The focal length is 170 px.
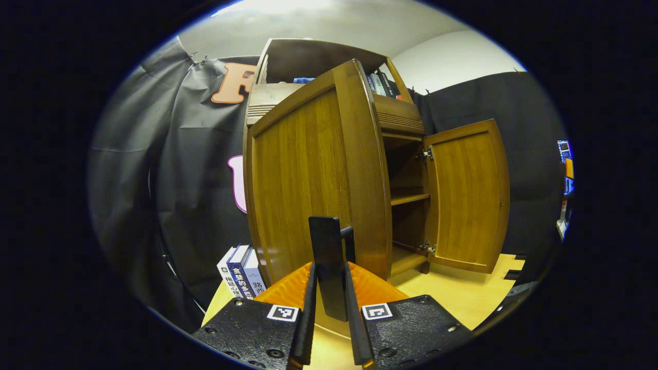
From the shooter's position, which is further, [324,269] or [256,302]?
[324,269]

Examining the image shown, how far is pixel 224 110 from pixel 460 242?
1.077 m

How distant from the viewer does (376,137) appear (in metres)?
0.128

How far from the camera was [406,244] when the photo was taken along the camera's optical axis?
62.7cm

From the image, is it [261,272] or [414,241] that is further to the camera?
[414,241]

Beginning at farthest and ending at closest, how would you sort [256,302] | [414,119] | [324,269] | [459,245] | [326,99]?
[414,119] > [459,245] > [326,99] > [324,269] > [256,302]

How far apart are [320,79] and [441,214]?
0.532 meters

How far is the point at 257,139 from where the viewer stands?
0.288 meters

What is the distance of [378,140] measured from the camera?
128mm

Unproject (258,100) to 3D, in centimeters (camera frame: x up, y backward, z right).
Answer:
(22.9, -30.5, -16.1)

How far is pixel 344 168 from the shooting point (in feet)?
0.514

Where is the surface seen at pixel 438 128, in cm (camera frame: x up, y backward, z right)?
(54.2, -100.7, 88.1)

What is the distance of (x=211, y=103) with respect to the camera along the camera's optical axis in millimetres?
503

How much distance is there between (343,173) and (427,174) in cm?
46.0

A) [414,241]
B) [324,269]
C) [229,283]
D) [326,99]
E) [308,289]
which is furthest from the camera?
[414,241]

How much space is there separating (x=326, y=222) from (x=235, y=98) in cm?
80.6

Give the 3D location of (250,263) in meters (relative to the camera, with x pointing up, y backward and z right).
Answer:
(-0.202, -0.318, -0.182)

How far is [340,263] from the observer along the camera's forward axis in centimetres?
11.2

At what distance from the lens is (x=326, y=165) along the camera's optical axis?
17.1cm

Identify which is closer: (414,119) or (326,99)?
(326,99)

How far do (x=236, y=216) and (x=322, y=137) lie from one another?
59.9cm

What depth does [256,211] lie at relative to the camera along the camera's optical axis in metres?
0.296

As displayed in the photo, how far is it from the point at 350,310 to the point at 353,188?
0.373 feet
